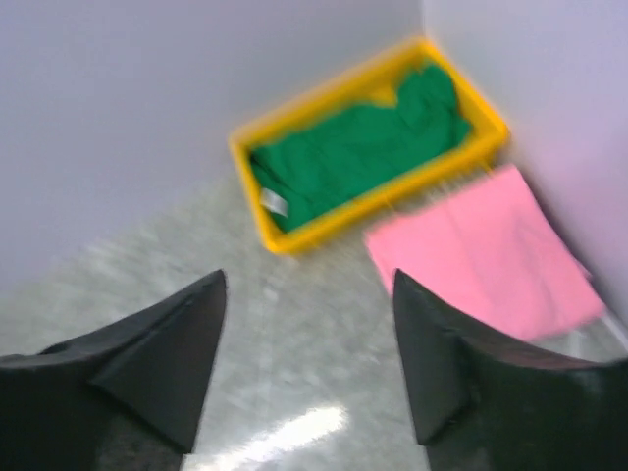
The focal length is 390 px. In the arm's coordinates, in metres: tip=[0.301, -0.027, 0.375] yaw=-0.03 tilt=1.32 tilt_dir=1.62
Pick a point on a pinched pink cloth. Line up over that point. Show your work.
Pinched pink cloth: pixel (483, 247)
Where the gripper would land: (410, 371)
Error right in the picture ≈ 0.108 m
Error up in the picture ≈ 0.147 m
Picture right, in the arm's axes = (cos(yaw), sin(yaw)) = (cos(-0.03), sin(-0.03)) = (1.000, -0.030)
Picture up, in the arm's axes = (-sin(yaw), cos(yaw)) = (0.030, 1.000)
Move = error right × picture right + error up × picture up = 0.108 × (1.000, -0.030) + 0.147 × (0.030, 1.000) = (0.112, 0.144) m
New position = tip + move = (0.301, -0.027) + (0.112, 0.144) = (0.413, 0.117) m
Length of the move = √(0.112² + 0.144²) = 0.182 m
Lined up before the move (within 0.02 m)? 0.182 ≥ 0.02, so no
